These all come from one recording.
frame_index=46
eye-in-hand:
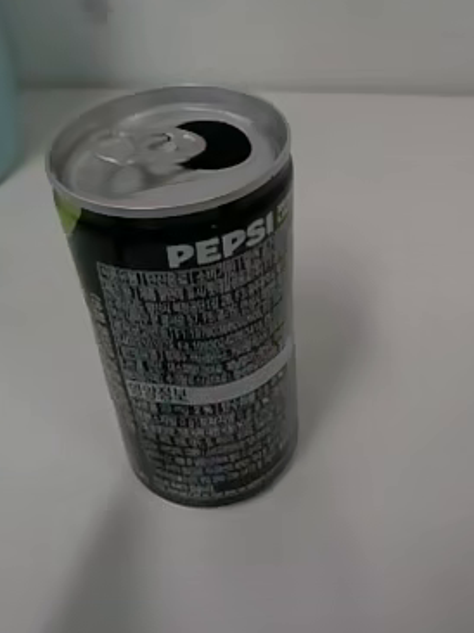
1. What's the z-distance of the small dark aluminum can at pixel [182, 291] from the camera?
139 mm
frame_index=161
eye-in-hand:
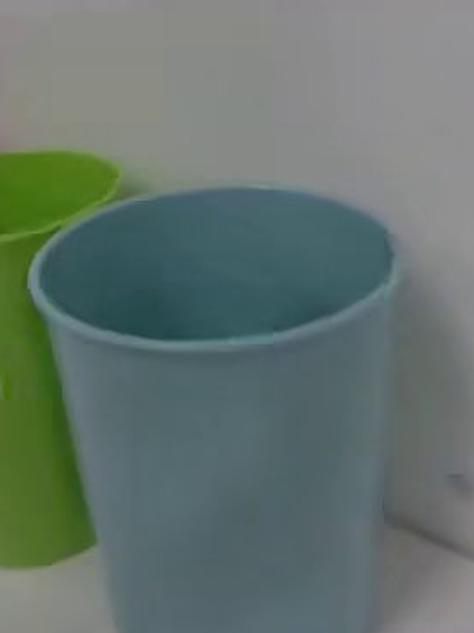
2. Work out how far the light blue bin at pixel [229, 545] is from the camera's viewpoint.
300 mm
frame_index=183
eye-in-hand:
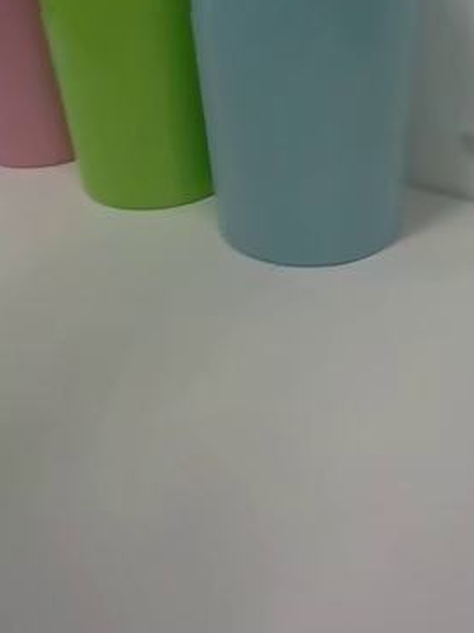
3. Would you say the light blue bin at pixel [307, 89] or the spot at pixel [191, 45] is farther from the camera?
the spot at pixel [191, 45]
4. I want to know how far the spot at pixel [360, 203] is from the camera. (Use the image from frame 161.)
368 mm
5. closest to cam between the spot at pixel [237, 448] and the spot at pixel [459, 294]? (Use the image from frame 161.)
the spot at pixel [237, 448]
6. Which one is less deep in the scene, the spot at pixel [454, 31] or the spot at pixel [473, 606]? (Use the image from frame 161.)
the spot at pixel [454, 31]
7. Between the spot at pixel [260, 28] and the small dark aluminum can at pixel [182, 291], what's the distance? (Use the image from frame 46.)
282 mm
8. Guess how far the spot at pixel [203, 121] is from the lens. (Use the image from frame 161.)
399 mm
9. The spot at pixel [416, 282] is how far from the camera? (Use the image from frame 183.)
480 mm
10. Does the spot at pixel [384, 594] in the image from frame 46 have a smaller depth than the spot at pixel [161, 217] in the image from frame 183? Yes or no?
yes
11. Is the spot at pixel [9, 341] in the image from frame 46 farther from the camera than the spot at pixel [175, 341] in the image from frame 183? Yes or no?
no
